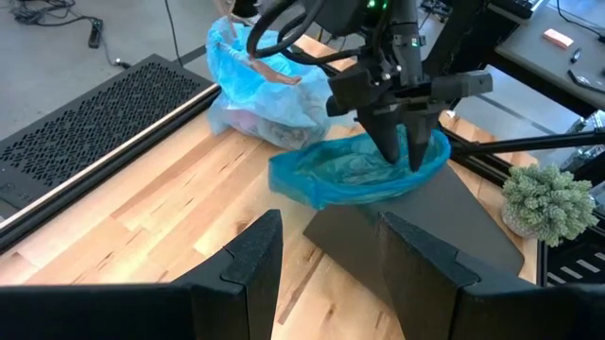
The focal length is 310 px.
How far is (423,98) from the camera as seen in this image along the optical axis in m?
0.299

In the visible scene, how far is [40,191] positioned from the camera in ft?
2.126

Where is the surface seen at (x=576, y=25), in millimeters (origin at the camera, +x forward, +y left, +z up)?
(1052, -939, 513)

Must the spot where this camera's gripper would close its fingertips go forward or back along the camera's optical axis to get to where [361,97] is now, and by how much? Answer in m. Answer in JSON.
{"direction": "forward", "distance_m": 0.190}

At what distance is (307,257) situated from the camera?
1.631ft

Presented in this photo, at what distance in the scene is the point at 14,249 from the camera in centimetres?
40.5

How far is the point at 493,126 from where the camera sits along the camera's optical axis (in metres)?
2.178

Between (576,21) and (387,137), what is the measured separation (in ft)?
3.902

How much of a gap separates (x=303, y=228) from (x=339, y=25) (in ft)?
1.108

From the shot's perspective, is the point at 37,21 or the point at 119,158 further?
the point at 37,21

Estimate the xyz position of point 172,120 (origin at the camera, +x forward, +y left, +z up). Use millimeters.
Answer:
(592, 257, 102)

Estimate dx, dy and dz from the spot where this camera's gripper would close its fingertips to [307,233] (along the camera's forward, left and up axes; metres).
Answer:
(0.400, 0.006, -0.082)

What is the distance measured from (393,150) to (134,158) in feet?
1.427

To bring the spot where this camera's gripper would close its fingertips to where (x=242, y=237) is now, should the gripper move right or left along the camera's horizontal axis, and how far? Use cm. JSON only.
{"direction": "left", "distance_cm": 2.7}

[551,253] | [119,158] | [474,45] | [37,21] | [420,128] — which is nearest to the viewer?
[420,128]

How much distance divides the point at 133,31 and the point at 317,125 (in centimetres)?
201.5

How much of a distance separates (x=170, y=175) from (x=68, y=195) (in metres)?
0.146

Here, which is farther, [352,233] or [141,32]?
[141,32]

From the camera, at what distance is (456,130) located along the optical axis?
2.546 ft

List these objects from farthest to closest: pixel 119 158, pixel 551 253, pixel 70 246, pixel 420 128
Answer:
1. pixel 551 253
2. pixel 119 158
3. pixel 70 246
4. pixel 420 128

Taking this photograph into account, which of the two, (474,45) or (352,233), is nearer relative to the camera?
(352,233)

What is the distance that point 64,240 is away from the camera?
42.6 cm

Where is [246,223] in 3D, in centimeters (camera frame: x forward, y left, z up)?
(50.8, 9.7, -8.3)

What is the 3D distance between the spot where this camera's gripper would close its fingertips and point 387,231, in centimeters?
2.2

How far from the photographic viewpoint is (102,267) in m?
0.417

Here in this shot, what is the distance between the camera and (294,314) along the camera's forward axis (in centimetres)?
43.9

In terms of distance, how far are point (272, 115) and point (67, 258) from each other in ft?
1.227
